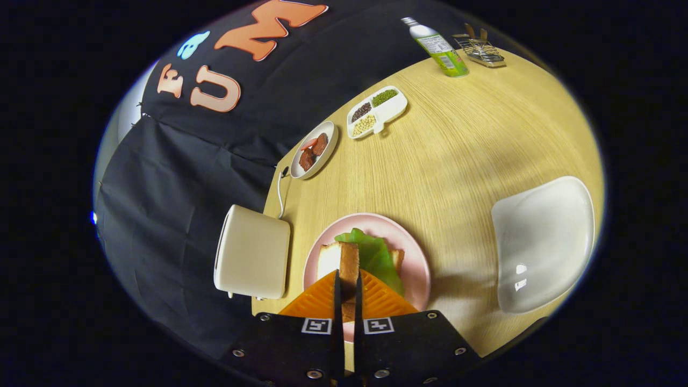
- Tell me which of the leafy greens at pixel (377, 255) and the cream toaster at pixel (252, 252) sits nearer to the lens.
- the leafy greens
- closer one? the pink plate at pixel (416, 269) / the point at (472, 257)
- the point at (472, 257)
- Can you tell if the point at (309, 186) is more than 90 cm away from the camera? Write 1 for yes and 0 for no.
- 0
